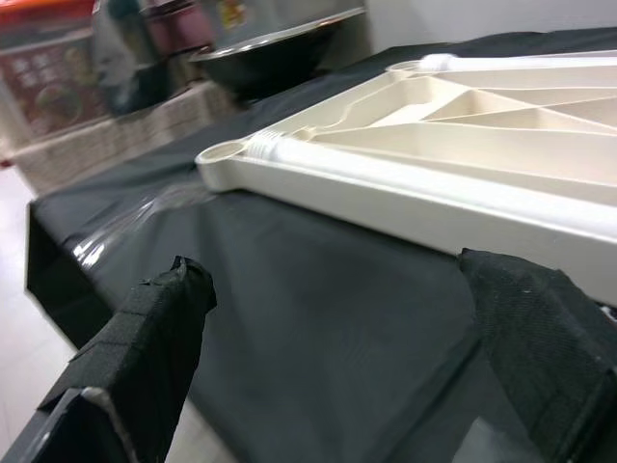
What depth does the camera see the spot at (418, 195) at?
=> approx. 24.7 cm
What is the depth value of the spot at (35, 67)?
=> approx. 87.0 cm
What's the depth of the spot at (351, 350) in this frame?
=> approx. 20.1 cm
How much is the distance from the spot at (35, 67) to the spot at (588, 435)?
=> approx. 112.3 cm
How far away from the viewer does the spot at (575, 345) sit?
=> approx. 6.2 cm
Looking at this photo, would you say the spot at (305, 297) is nearer to the camera than the spot at (588, 435)?
=> no
